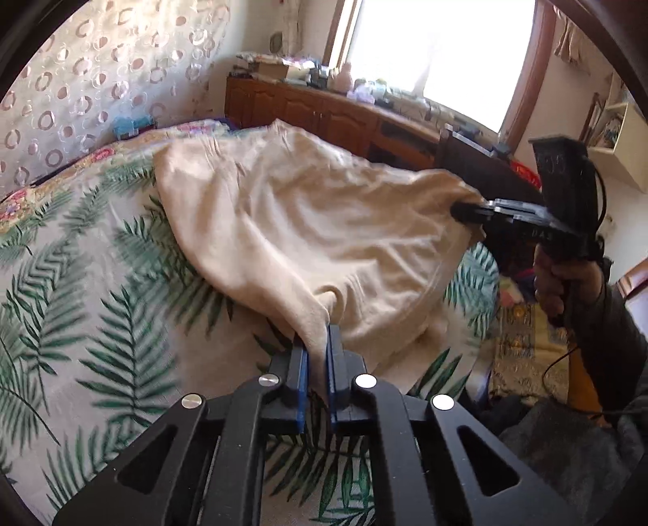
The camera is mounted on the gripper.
By my estimate, the point at (417, 252) is 20.1 cm from the camera.
Looking through the camera, the point at (452, 155) is about 66.2 cm away.
The distance separating the point at (308, 355) and the point at (168, 158) is roughly 29.5 cm.
The vector from the point at (417, 252) to the point at (452, 155) has a length of 68.1 cm.
Weighing the point at (308, 355) against the point at (288, 383) for camera distance, the nearer is the point at (288, 383).
